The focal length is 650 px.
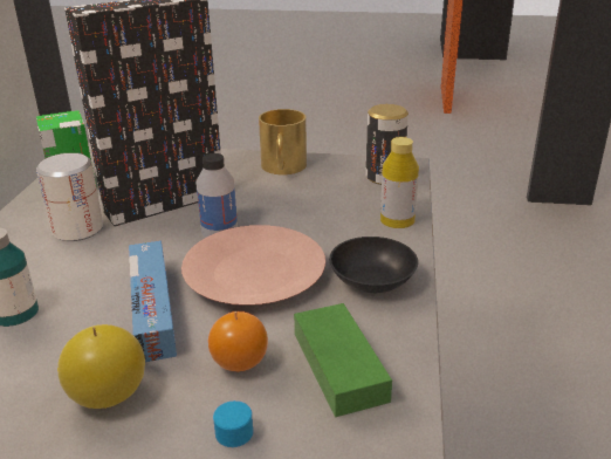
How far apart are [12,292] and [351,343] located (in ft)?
1.31

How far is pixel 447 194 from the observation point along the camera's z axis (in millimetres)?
2475

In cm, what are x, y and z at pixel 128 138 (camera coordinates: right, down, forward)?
(-25.4, -13.0, 93.7)

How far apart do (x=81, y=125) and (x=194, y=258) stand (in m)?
0.33

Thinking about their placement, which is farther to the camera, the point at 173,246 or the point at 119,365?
the point at 173,246

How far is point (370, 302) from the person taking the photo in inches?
32.06

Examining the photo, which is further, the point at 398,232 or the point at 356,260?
the point at 398,232

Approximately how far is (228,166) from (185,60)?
0.27 meters

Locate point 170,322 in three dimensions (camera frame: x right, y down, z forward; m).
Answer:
(-0.148, 0.102, 0.723)

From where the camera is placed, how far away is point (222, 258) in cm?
89.9

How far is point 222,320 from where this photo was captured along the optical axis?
0.70m

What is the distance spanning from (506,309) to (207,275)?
1.24 meters

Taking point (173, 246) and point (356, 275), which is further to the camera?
point (173, 246)

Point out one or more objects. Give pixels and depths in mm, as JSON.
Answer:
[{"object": "cylinder", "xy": [233, 424], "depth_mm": 615}, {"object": "mug", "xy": [282, 141], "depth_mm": 1075}, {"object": "bottle", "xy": [5, 279], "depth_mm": 755}, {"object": "bowl", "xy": [373, 264], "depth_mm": 880}]

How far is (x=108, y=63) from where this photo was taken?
87.6 centimetres

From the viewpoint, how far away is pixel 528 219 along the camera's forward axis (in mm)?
2305

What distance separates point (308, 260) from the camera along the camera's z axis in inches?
34.52

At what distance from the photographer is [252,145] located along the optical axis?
2909mm
